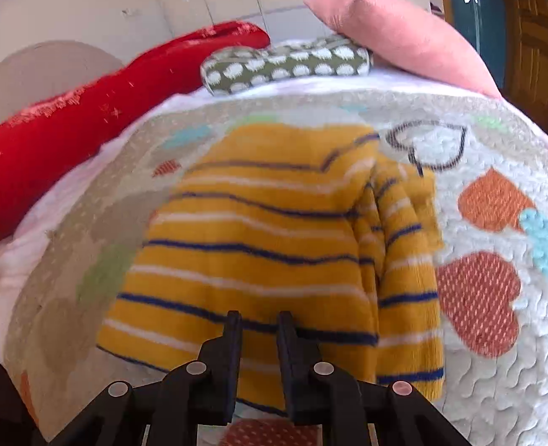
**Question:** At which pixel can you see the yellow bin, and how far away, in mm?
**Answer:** I don't see a yellow bin.

**Question:** What's the depth to the folded yellow sweater at 263,247?
**Answer:** It's about 142 mm away.

**Question:** How far is the spot at pixel 199,258 from the spot at pixel 393,119?
**Answer:** Close to 329 mm.

